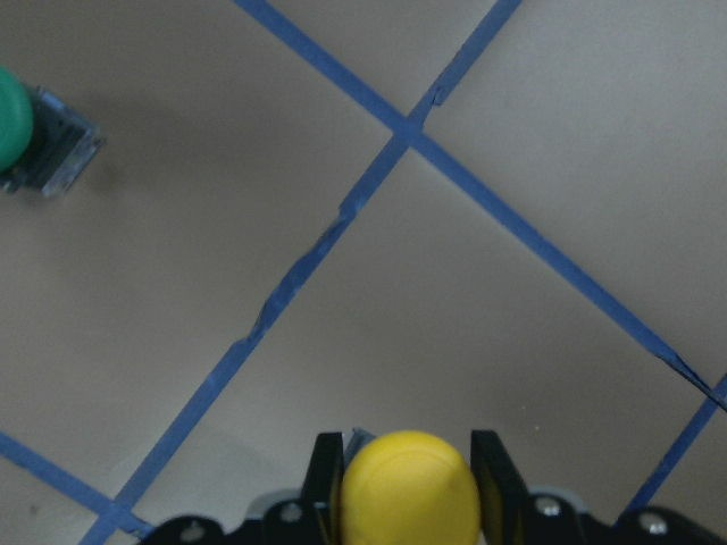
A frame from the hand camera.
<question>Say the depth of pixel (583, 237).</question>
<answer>284 mm</answer>
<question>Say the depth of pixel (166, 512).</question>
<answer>265 mm</answer>
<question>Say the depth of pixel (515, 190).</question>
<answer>275 mm</answer>
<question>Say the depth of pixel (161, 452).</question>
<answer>262 mm</answer>
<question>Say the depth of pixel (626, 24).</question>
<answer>275 mm</answer>
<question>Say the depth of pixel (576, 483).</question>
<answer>298 mm</answer>
